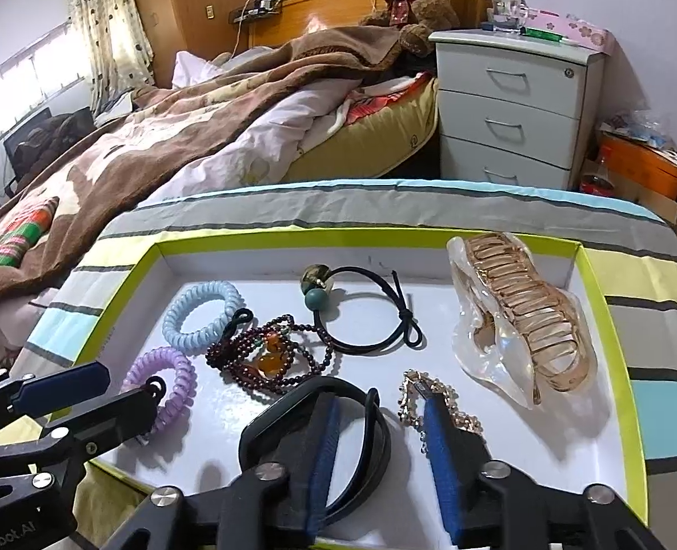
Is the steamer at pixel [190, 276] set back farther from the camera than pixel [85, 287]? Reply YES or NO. not visible
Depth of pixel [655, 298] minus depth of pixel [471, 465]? around 81 mm
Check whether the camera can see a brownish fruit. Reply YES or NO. NO
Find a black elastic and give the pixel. [365, 310]
